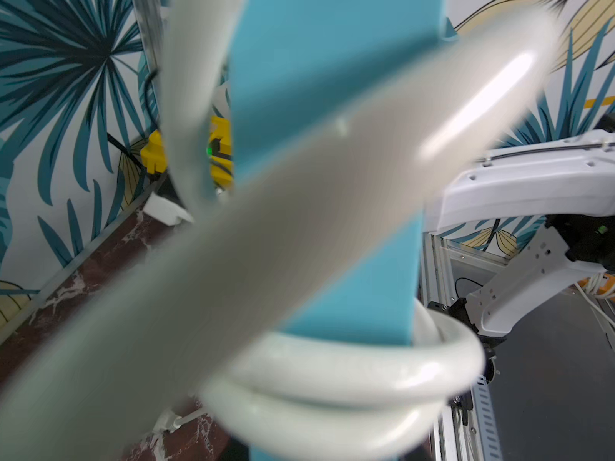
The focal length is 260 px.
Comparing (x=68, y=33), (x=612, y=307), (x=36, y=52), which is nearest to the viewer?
(x=36, y=52)

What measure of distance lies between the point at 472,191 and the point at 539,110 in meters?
0.435

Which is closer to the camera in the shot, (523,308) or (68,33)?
(523,308)

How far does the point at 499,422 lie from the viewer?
1.547ft

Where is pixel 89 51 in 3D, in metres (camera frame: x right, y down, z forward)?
(-0.379, -0.294, 0.474)

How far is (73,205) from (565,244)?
2.575 ft

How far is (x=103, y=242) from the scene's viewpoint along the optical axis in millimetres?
561

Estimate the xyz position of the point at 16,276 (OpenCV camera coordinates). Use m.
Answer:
(-0.482, 0.071, 0.459)

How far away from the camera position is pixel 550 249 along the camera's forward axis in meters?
0.299

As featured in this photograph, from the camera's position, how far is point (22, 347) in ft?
1.402

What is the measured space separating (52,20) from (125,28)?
13.7 centimetres

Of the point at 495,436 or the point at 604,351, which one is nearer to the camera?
the point at 495,436

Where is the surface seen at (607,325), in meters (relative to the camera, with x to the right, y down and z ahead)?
(0.816, 0.243, 0.654)

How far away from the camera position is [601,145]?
225 millimetres

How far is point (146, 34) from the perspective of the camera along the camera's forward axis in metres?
0.559

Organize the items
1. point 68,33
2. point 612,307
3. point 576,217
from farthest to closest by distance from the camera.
point 612,307
point 68,33
point 576,217

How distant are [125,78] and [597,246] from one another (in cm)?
80.1

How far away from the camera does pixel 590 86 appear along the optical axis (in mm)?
436

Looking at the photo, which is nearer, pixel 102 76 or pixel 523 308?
pixel 523 308

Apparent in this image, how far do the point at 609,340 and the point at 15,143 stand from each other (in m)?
1.302

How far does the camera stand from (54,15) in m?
0.410

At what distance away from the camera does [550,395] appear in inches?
20.37

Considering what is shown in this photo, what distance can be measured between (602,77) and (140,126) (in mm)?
933
